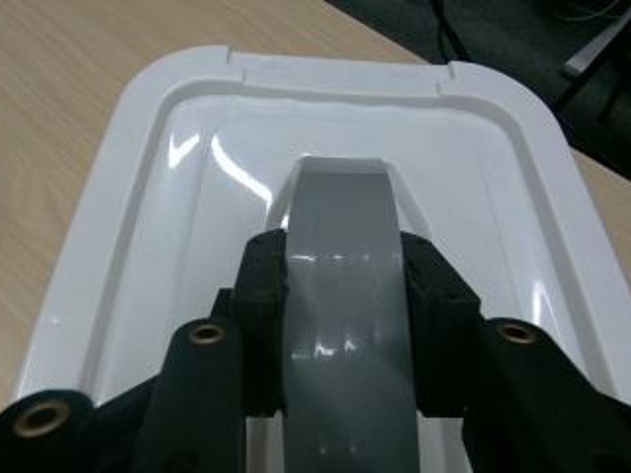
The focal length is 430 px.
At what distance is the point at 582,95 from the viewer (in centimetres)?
143.9

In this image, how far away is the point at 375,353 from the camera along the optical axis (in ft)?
0.268

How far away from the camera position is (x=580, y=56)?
5.024ft

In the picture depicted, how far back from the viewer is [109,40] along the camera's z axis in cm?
39.9

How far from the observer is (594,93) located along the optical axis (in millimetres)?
1449

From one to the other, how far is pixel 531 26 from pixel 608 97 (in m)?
0.418

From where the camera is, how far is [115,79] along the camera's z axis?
0.374m

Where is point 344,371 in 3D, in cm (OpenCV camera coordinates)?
(0.5, 2.5, 8.0)

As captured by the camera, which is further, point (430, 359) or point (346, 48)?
point (346, 48)

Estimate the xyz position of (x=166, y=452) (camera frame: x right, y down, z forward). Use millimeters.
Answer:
(-17, 24, 47)

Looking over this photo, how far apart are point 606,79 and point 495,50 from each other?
37.6 centimetres

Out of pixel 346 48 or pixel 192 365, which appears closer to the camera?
pixel 192 365

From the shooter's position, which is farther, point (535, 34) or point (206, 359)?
point (535, 34)

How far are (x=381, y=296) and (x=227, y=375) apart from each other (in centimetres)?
3.7

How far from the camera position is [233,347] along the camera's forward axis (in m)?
0.067

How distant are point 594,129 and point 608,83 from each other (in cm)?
25.1

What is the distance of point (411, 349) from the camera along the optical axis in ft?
0.275

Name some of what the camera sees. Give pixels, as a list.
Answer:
- grey handle [340, 211]
